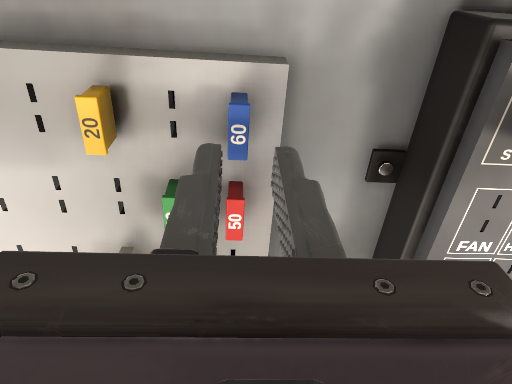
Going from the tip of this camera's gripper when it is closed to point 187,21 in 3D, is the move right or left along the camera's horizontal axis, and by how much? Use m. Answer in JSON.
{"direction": "left", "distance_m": 0.032}

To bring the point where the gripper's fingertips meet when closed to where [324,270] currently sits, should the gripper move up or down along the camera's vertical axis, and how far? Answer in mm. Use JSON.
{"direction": "down", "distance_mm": 29}

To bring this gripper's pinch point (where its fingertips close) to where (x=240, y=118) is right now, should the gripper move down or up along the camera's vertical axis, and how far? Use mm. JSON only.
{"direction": "up", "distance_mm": 23}

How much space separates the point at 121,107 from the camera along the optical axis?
0.191 m

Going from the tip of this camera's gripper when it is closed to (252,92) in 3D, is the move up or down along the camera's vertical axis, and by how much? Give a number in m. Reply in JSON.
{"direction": "up", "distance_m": 0.041}

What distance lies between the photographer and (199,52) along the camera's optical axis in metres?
0.194

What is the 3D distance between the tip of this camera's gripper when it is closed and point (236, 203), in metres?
0.043

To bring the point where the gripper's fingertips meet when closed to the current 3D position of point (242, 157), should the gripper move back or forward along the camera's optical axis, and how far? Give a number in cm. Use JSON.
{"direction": "forward", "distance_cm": 2.3}

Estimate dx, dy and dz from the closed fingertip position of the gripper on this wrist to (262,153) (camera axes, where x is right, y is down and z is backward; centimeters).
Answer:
(0.8, -1.0, -4.7)

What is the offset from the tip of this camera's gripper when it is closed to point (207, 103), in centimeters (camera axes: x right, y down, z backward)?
(-2.2, -3.5, -2.9)

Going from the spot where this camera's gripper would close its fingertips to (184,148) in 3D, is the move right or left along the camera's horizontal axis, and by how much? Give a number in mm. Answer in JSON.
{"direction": "left", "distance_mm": 37}

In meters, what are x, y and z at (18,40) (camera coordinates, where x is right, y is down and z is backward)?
(-0.126, -0.080, -0.188)

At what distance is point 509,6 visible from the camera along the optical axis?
189mm

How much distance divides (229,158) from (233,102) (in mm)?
29

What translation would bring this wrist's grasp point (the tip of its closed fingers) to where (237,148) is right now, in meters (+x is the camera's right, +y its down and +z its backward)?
(-0.006, -0.010, -0.020)

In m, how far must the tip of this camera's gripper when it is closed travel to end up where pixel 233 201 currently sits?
0.043

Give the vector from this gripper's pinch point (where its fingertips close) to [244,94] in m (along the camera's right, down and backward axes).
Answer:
(-0.002, -0.039, -0.023)

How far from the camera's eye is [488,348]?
0.202 ft
